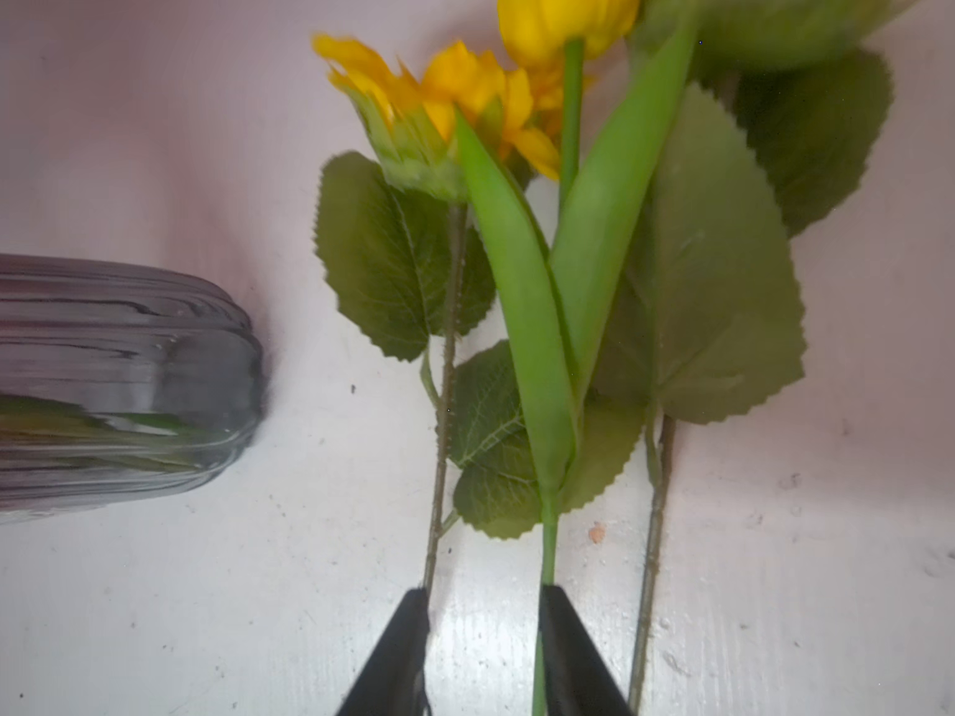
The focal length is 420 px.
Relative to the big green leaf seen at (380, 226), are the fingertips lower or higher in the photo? Lower
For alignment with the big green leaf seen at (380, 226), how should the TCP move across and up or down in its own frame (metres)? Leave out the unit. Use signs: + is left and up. (0.040, 0.064)
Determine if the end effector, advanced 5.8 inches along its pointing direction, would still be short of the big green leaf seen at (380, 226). No
